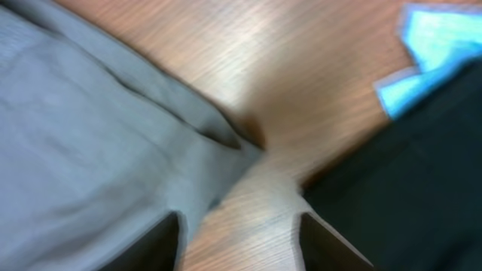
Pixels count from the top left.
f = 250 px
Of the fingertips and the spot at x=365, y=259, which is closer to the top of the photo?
the fingertips
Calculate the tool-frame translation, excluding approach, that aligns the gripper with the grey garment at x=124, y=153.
left by 10.1 cm / down by 3.3 cm
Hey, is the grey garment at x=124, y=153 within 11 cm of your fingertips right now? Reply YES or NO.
NO
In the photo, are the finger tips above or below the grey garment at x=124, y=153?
below
